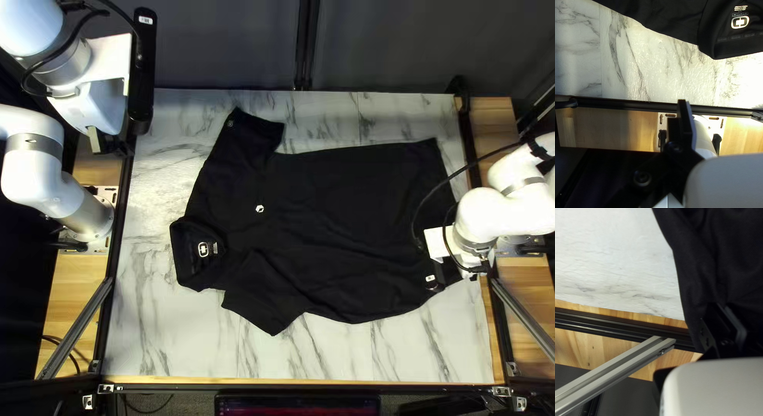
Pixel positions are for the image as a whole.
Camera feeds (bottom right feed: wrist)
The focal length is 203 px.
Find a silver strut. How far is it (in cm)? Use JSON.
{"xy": [602, 381], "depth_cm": 20.6}
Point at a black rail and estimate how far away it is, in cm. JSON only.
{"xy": [587, 322], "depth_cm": 26.0}
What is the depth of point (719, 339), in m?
0.12
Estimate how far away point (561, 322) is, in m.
0.26
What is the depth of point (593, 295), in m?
0.23
